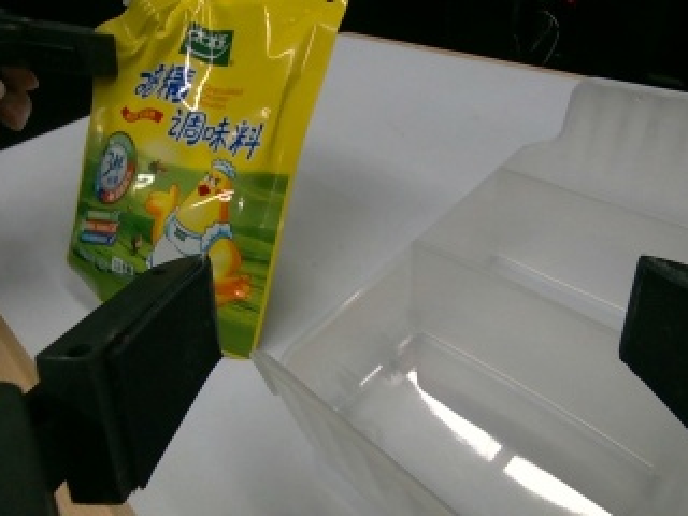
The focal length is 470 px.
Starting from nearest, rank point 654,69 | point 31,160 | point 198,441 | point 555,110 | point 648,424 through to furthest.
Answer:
1. point 648,424
2. point 198,441
3. point 555,110
4. point 31,160
5. point 654,69

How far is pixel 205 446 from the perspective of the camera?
0.718 feet

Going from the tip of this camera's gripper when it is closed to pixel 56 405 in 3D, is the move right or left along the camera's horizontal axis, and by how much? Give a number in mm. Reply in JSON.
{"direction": "left", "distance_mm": 54}

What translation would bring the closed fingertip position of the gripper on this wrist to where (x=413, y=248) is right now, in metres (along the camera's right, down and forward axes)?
(0.014, -0.011, 0.096)

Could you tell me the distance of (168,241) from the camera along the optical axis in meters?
0.26

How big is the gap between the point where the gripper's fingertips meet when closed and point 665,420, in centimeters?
12.1

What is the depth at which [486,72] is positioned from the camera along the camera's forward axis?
0.49m

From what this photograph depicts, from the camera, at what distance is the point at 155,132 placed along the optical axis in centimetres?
26.2

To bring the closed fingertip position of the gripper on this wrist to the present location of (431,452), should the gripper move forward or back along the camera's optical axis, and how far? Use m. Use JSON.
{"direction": "forward", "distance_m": 0.087}

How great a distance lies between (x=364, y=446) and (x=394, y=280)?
108mm

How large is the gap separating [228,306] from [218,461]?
0.07 meters

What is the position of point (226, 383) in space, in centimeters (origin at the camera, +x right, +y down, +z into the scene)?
(-5.9, 6.4, 24.2)

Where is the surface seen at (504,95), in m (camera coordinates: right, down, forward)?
(0.155, -0.157, 0.440)

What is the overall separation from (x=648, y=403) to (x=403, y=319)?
0.356ft

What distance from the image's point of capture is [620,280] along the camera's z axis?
224 mm

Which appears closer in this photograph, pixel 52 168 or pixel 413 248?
pixel 413 248

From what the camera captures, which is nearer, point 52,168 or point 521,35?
point 52,168

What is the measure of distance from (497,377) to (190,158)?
192mm

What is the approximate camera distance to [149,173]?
264mm

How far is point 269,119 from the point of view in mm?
237

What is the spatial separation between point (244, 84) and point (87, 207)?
125 mm

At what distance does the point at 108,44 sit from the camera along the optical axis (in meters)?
0.27

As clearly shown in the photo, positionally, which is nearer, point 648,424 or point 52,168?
point 648,424

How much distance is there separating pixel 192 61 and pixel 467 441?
9.26 inches

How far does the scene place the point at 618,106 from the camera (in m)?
0.23

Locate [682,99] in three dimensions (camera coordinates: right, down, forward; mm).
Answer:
(164, -77, 213)

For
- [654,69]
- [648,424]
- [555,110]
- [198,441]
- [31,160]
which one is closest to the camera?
[648,424]
